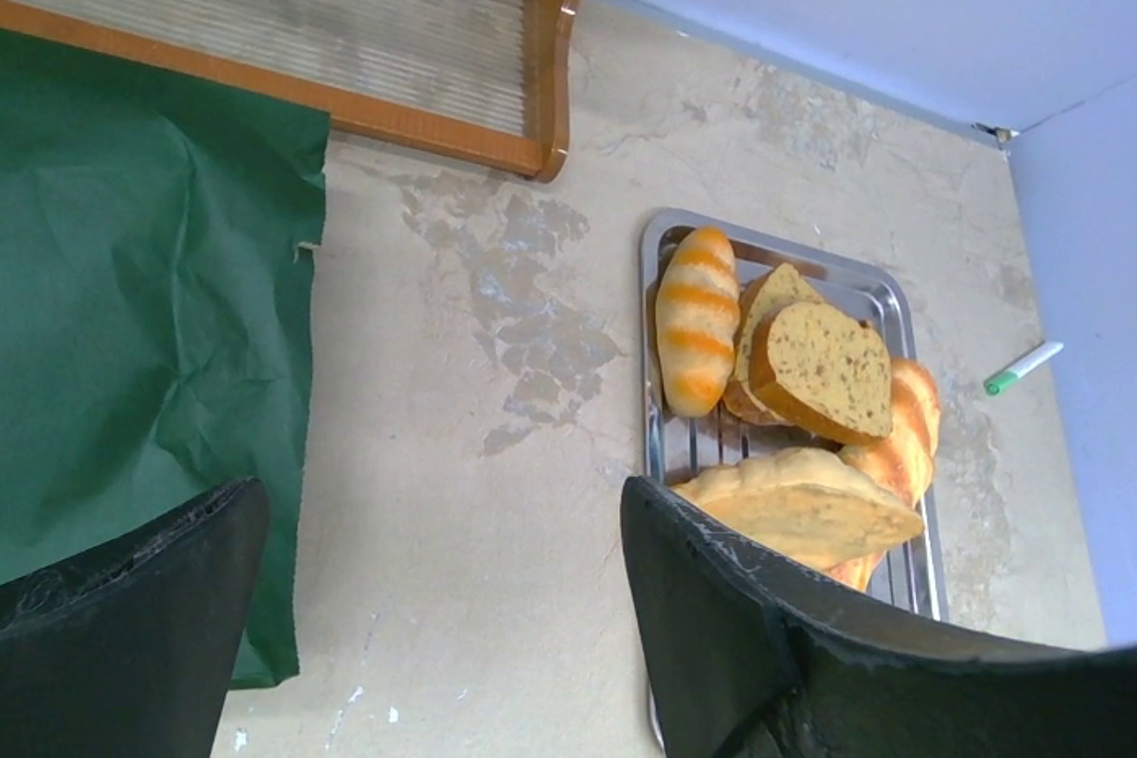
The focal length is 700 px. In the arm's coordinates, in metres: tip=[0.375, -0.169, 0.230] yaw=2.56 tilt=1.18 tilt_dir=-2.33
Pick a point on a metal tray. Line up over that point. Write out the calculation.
Metal tray: at (688, 444)
Spot straight below the gripper: (281, 544)
Offset right in the image ~ 0.247 m
Offset up in the image ~ 0.069 m
Image right, in the arm's axes = (cos(yaw), sin(yaw)) = (cos(2.56), sin(2.56)) = (-0.836, 0.549)
Image up, in the arm's axes = (-sin(yaw), cos(yaw)) = (-0.549, -0.836)
Move = offset right * image right + offset up * image up = 0.247 * (-0.836, 0.549) + 0.069 * (-0.549, -0.836) = (-0.244, 0.078) m
Target = tip + move = (0.375, -0.169) + (-0.244, 0.078) = (0.131, -0.091) m
Distance to move = sqrt((-0.244)**2 + 0.078**2) = 0.256 m
Already lined up (within 0.02 m)? 0.256 >= 0.02, so no
